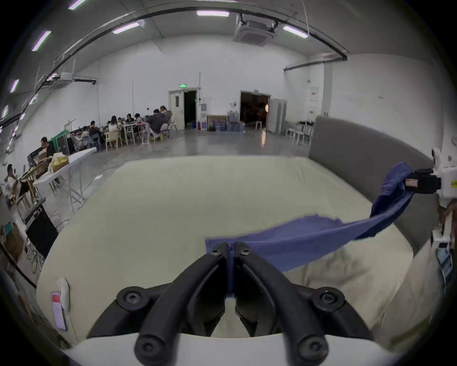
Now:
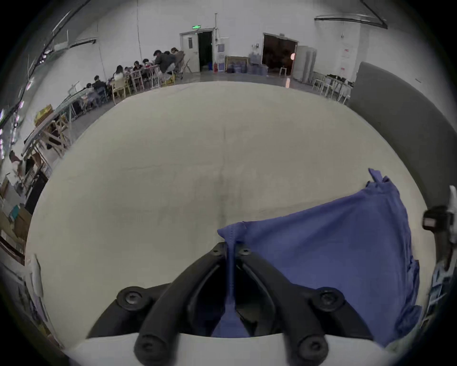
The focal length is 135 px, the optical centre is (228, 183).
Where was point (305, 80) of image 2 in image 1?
[278, 131]
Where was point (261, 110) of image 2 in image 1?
[233, 187]
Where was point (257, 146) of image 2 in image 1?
[229, 216]
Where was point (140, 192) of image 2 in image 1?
[166, 244]
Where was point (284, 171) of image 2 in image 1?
[243, 229]
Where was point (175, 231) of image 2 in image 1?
[190, 262]
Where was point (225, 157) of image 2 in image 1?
[211, 224]
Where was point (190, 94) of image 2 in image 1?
[183, 171]
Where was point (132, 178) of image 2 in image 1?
[158, 236]
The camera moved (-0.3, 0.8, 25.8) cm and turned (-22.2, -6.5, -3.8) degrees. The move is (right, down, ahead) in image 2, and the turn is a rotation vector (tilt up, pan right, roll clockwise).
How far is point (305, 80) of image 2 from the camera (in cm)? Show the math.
Match in image 1: (278, 131)
Lens distortion: too large to triangulate
Depth by eye ≈ 410.4 cm
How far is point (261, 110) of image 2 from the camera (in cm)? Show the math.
Match in image 1: (233, 187)
Lens distortion: too large to triangulate
Depth by eye ≈ 45.9 cm
